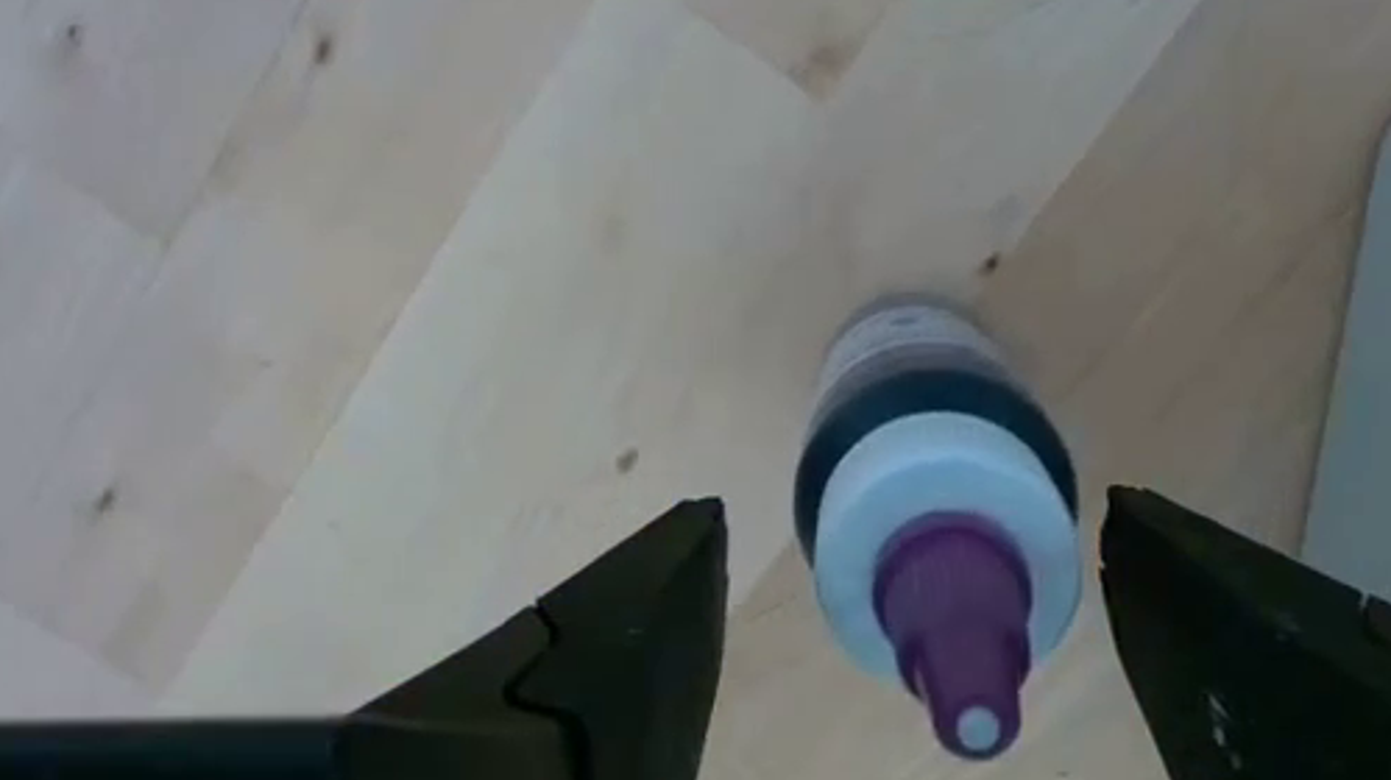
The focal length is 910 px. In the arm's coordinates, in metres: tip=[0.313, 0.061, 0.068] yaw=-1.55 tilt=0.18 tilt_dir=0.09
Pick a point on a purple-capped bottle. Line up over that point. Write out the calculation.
Purple-capped bottle: pixel (938, 539)
Going straight down, the gripper lands at: (907, 513)
Error right in the picture ≈ 0.002 m
Error up in the picture ≈ 0.003 m
Picture right, in the arm's axes = (cos(yaw), sin(yaw)) = (cos(-1.55), sin(-1.55)) = (0.021, -1.000)
Picture up, in the arm's axes = (-sin(yaw), cos(yaw)) = (1.000, 0.021)
Move = error right × picture right + error up × picture up = 0.002 × (0.021, -1.000) + 0.003 × (1.000, 0.021) = (0.003, -0.002) m
Target = tip + move = (0.313, 0.061) + (0.003, -0.002) = (0.316, 0.059) m
Length of the move = √(0.003² + (-0.002)²) = 0.004 m
Lined up already (within 0.02 m)? 0.004 < 0.02, so yes
